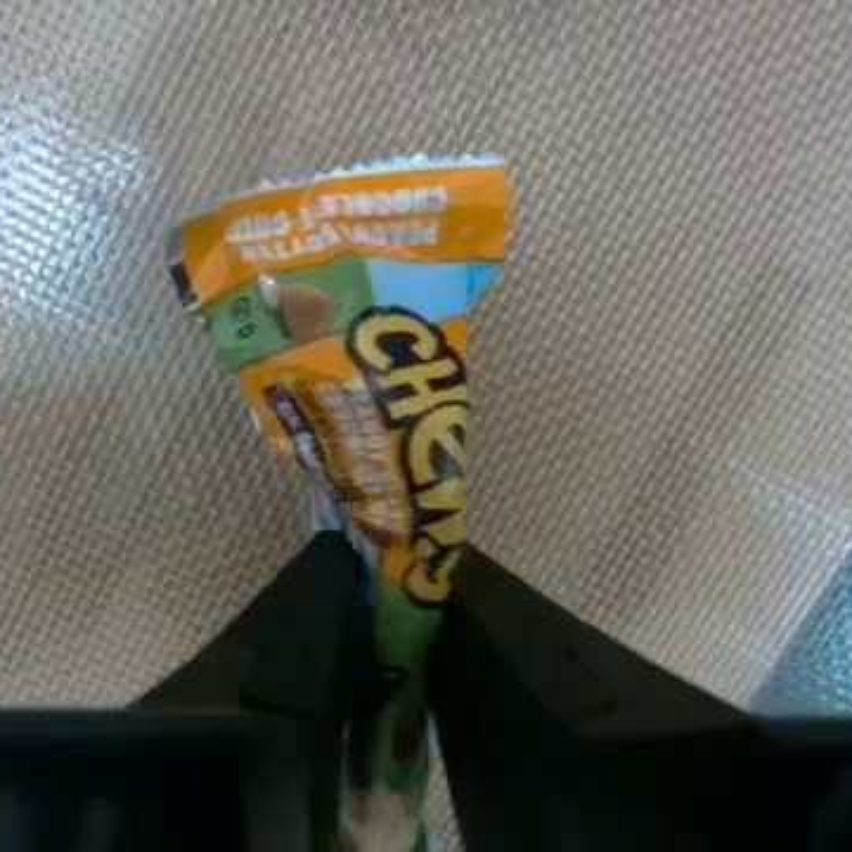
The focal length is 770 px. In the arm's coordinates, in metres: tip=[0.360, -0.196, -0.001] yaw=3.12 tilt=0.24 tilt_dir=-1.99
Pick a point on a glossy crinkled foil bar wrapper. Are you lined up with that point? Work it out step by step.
Glossy crinkled foil bar wrapper: at (339, 263)
Where the gripper would land: (391, 566)
Gap right in the picture ≈ -0.010 m
Gap up in the picture ≈ 0.041 m
Picture right, in the arm's axes = (cos(yaw), sin(yaw)) = (cos(3.12), sin(3.12)) = (-1.000, 0.022)
Picture up, in the arm's axes = (-sin(yaw), cos(yaw)) = (-0.022, -1.000)
Move = gap right × picture right + gap up × picture up = -0.010 × (-1.000, 0.022) + 0.041 × (-0.022, -1.000) = (0.009, -0.041) m
Goal = tip + move = (0.360, -0.196) + (0.009, -0.041) = (0.369, -0.237) m
Distance to move = √(0.009² + (-0.041)²) = 0.042 m
Lined up (within 0.02 m)? 0.042 ≥ 0.02, so no
